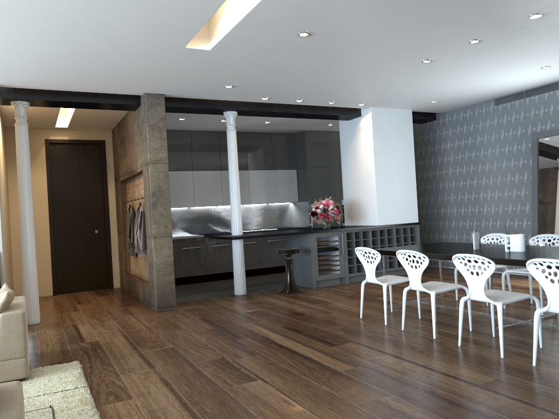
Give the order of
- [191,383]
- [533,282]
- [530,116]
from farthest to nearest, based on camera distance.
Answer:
[530,116]
[533,282]
[191,383]

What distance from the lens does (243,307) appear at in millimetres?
6555

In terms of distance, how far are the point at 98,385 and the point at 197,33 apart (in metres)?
3.20

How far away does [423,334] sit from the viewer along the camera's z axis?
15.4ft

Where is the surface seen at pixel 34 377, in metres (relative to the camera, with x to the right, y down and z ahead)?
(-2.03, 1.39, 4.01)

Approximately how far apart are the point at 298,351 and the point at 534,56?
15.1 ft

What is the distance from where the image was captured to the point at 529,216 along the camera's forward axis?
308 inches

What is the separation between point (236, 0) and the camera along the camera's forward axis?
14.4ft

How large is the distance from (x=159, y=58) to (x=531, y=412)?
15.1ft

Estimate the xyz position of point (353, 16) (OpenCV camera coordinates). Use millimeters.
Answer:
(669, -1744, 4376)

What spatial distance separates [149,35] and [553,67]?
5290mm

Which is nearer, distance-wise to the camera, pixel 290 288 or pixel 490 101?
pixel 290 288

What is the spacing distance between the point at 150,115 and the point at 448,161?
5667 mm

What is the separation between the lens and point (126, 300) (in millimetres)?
7676

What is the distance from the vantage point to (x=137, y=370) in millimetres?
4104

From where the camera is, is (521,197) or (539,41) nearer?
(539,41)

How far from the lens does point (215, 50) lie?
5.06 metres

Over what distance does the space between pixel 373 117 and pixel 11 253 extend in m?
6.70

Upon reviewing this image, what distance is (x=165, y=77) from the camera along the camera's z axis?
5942 millimetres

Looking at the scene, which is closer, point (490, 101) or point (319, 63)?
point (319, 63)

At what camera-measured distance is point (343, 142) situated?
30.1ft

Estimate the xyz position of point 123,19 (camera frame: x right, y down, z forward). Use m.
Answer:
(-1.34, -1.63, 4.16)

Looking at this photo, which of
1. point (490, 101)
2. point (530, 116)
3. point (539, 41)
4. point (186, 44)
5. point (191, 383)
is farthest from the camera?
point (490, 101)
